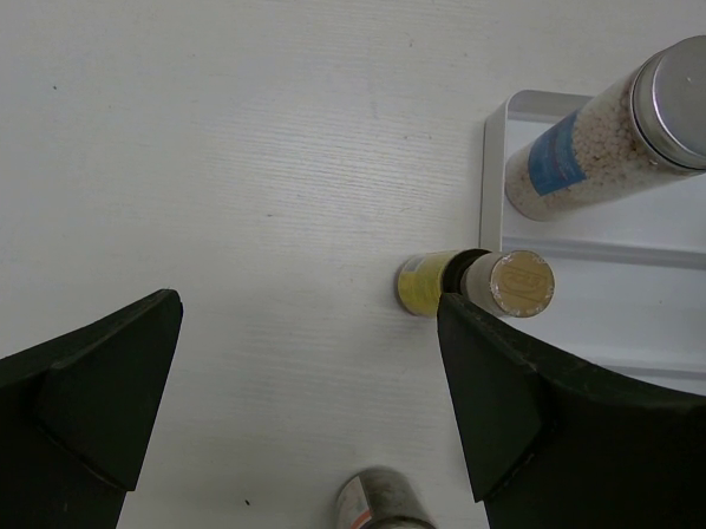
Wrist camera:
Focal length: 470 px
the tray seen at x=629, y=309 sideways distance from gripper	right: 9.1 inches
the jar seen at x=640, y=136 sideways distance from gripper	right: 5.8 inches
